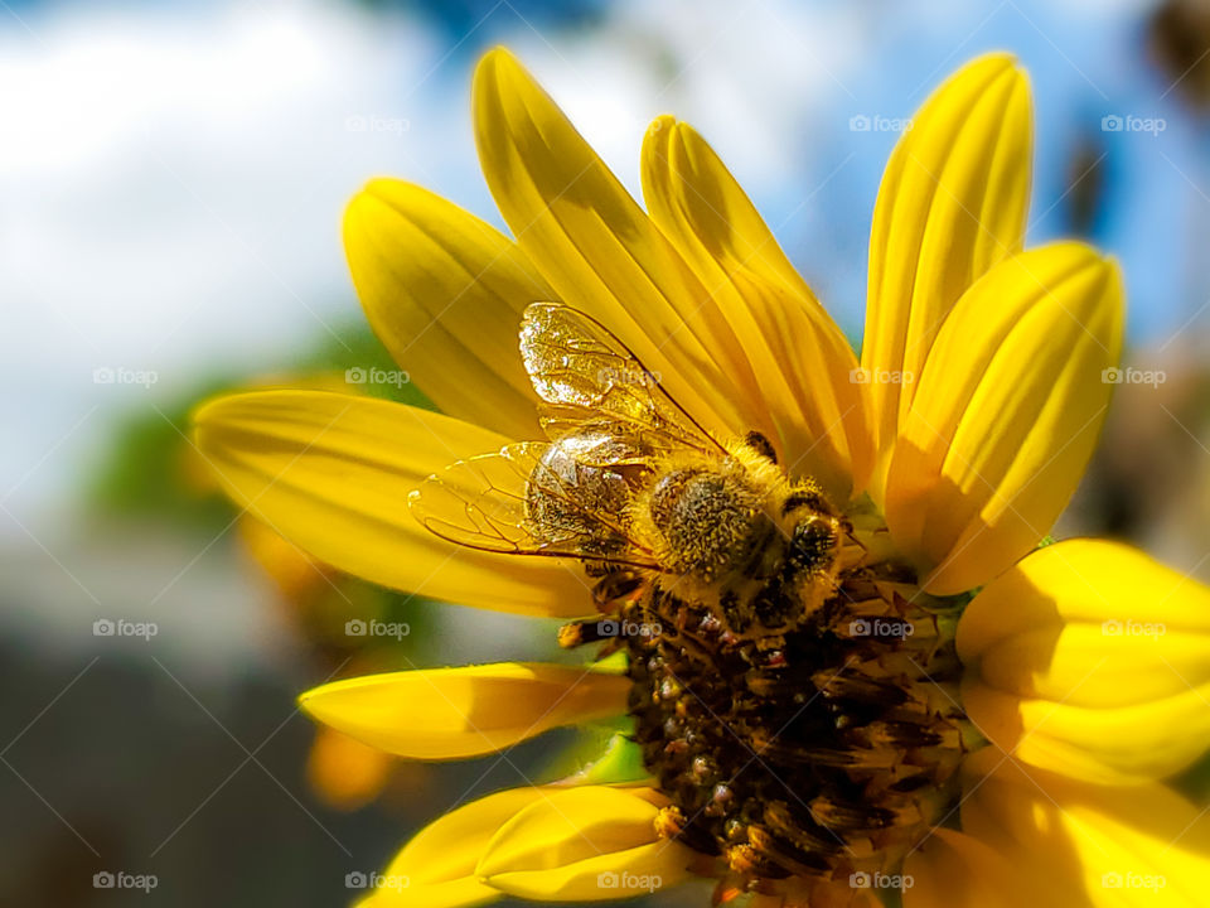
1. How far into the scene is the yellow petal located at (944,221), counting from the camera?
0.057 metres
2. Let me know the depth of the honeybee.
0.062 metres
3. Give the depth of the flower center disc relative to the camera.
0.063 metres
